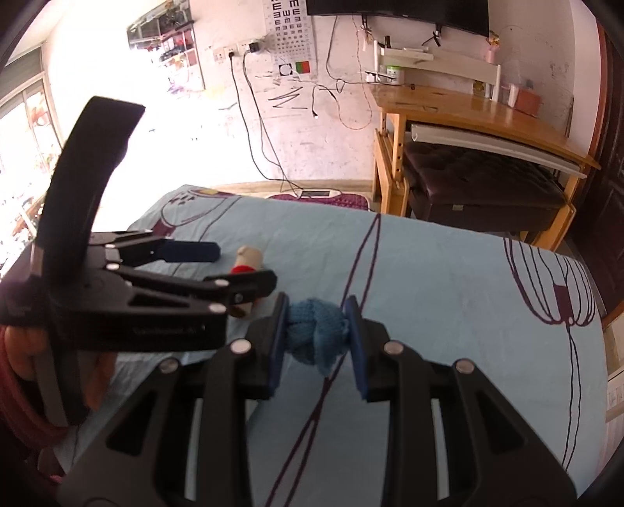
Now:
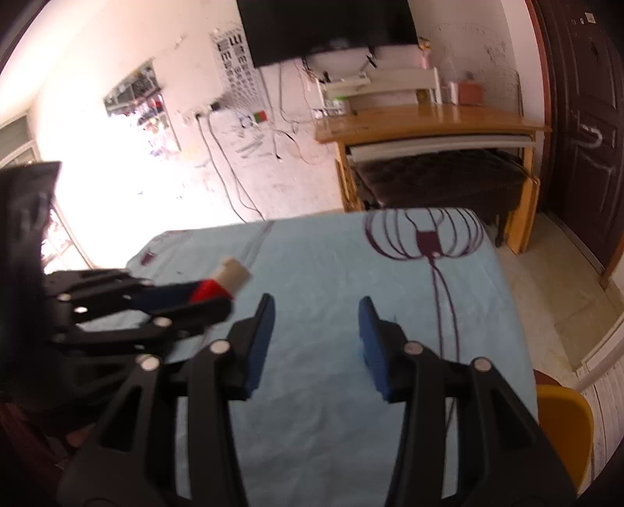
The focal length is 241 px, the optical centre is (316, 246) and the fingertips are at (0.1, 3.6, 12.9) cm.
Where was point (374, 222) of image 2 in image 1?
[517, 262]
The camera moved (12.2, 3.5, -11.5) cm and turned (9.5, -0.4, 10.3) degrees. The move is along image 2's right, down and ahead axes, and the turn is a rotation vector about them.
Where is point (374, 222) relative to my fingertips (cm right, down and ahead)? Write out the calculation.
In image 1: (517, 262)
Lens distortion: too large to triangulate
Estimated depth ≈ 27.9 cm
Right of the camera ≈ 7.0 cm
Down from the camera ≈ -2.8 cm
Offset = (right, down, depth) − fingertips = (7.0, -2.8, 27.9) − (0.1, 3.6, 12.9) = (6.9, -6.4, 15.0) cm
Between the fingers? no
